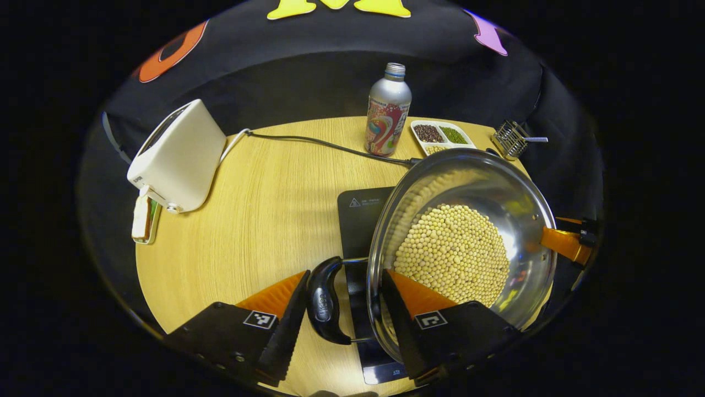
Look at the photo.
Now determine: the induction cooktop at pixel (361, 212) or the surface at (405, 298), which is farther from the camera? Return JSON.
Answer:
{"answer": "induction cooktop at pixel (361, 212)"}
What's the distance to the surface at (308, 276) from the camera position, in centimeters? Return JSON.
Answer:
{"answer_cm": 13.3}
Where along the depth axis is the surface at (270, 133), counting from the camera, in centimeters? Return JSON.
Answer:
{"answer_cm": 33.7}
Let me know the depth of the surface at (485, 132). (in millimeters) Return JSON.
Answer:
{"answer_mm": 348}
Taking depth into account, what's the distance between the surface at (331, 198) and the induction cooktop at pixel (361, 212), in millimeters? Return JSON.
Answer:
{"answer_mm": 65}
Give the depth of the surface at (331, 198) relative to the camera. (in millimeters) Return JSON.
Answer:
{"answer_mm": 257}
